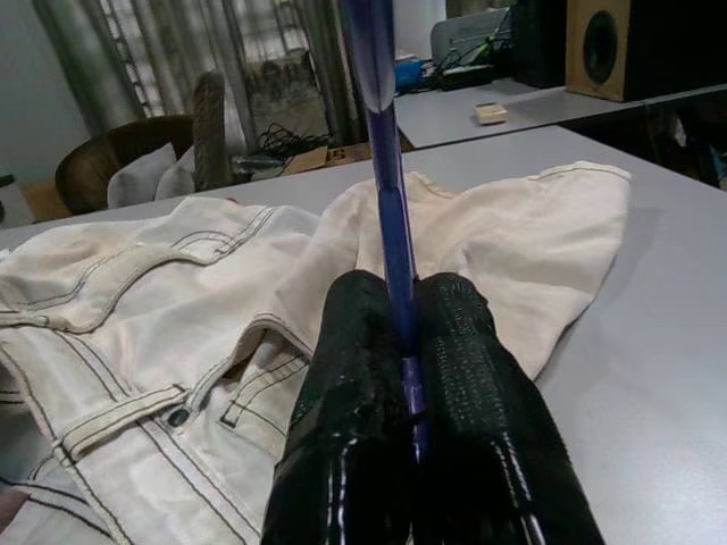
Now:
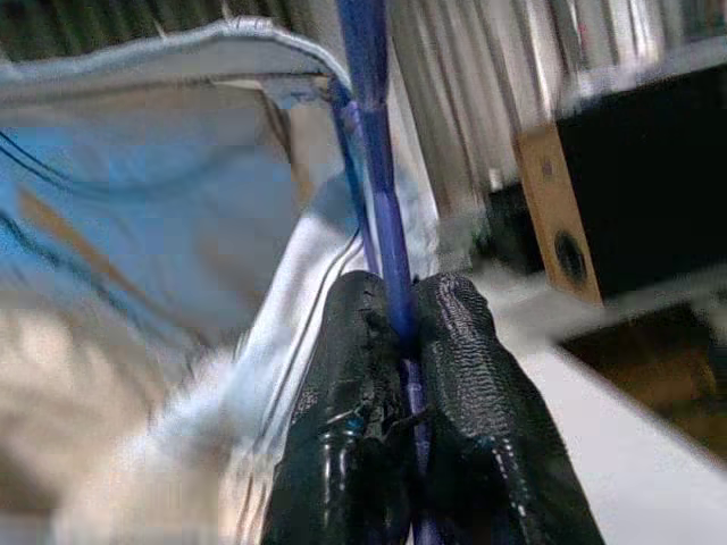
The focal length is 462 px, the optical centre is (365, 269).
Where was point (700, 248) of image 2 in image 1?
out of view
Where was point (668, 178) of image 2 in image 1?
out of view
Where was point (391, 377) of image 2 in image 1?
on the gripper
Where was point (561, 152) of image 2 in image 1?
out of view
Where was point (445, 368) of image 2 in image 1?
on the gripper
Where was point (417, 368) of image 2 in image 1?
on the gripper
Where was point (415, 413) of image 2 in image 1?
on the gripper
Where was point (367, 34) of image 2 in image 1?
moved
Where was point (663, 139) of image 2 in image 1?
out of view
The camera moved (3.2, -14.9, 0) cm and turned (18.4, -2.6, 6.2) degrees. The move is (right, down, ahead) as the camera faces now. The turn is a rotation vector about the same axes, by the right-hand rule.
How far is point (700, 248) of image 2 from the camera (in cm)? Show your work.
In image 1: out of view, so can't triangulate
Depth: about 85.4 cm
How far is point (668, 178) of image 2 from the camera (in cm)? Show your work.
In image 1: out of view, so can't triangulate
Depth: about 82.7 cm
